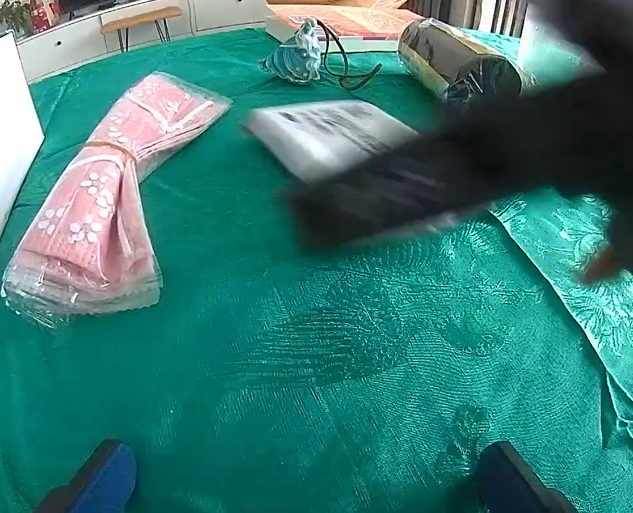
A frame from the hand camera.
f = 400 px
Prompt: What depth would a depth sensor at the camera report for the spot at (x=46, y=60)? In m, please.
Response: 1.948 metres

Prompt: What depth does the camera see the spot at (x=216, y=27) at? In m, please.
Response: 2.302 metres

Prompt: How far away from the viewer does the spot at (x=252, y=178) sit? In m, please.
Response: 0.204 metres

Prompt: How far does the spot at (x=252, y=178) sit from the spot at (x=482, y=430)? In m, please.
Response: 0.157 metres

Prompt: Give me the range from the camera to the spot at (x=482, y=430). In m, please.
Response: 0.111 metres

